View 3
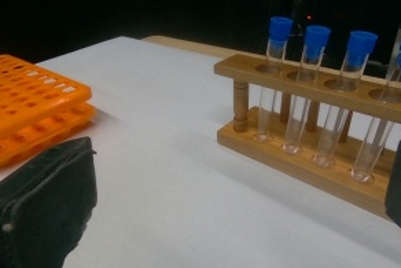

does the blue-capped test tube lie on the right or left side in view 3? Right.
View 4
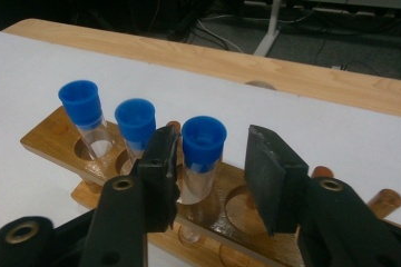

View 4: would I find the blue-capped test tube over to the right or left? Left.
